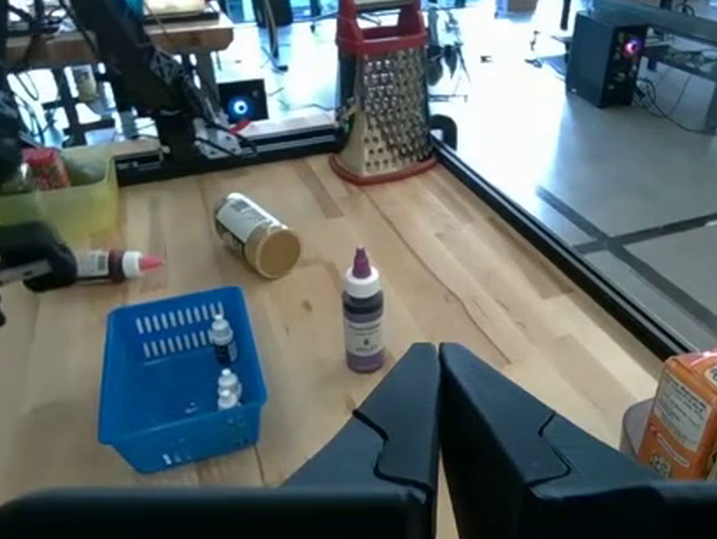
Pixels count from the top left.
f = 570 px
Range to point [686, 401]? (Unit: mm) 319 mm
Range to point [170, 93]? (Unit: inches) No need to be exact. 30 in
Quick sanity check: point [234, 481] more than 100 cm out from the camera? no
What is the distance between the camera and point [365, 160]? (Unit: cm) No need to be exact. 81 cm
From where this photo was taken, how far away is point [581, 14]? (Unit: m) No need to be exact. 3.41 m
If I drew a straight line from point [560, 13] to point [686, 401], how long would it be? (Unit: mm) 5278 mm
